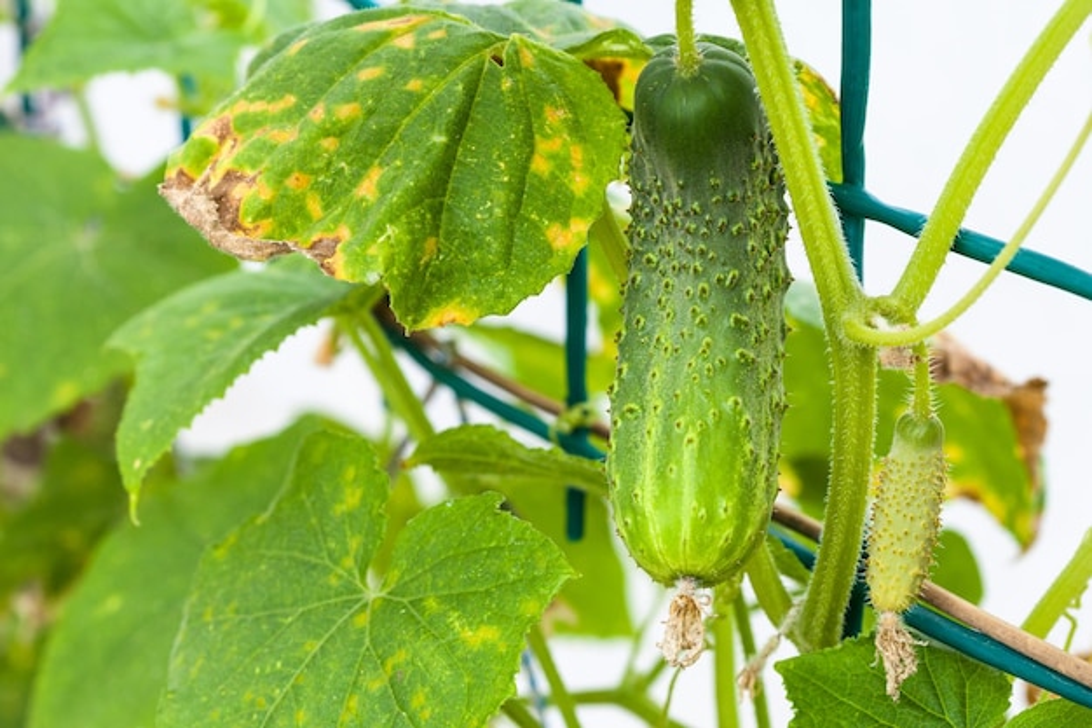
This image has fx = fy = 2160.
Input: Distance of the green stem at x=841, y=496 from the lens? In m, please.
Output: Maybe 0.400 m.
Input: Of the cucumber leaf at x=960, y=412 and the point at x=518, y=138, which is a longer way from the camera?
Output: My answer is the cucumber leaf at x=960, y=412.
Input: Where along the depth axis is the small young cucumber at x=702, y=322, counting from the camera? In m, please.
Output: Maybe 0.392 m.
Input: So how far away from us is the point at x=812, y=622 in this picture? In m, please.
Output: I'd estimate 0.418 m.
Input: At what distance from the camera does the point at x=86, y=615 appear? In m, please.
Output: That's 0.584 m.
